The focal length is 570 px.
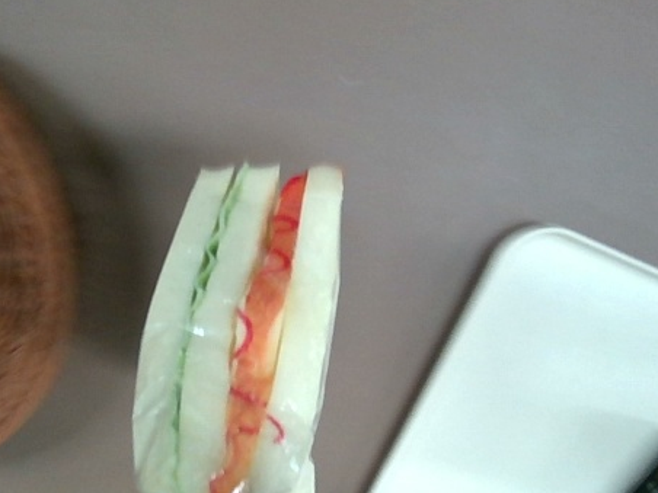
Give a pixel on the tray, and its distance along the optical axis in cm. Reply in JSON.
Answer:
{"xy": [551, 403], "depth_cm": 38.3}

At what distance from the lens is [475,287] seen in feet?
1.204

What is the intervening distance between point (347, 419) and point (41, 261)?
0.722 feet

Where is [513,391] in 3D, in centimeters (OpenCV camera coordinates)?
(12.3, 9.8, 38.0)

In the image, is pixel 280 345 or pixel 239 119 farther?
pixel 239 119

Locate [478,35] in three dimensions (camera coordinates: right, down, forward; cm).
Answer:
(8.5, -12.1, 33.8)

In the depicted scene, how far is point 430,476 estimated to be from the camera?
0.390 m

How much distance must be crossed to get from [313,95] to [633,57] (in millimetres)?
186

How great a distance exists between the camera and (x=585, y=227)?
36.1 centimetres

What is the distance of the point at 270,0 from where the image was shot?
330 millimetres

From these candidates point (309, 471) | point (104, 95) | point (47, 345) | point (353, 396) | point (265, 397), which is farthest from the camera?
point (353, 396)

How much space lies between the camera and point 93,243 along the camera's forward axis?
353 mm

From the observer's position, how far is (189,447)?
12.4cm

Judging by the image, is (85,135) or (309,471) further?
(85,135)

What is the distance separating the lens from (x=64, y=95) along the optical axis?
33.6 cm

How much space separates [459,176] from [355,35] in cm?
10.4

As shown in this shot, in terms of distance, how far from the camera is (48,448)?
38.3 centimetres

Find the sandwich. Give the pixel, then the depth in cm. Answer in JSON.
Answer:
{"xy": [243, 375], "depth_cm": 13.2}

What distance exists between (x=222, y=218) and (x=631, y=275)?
303 mm
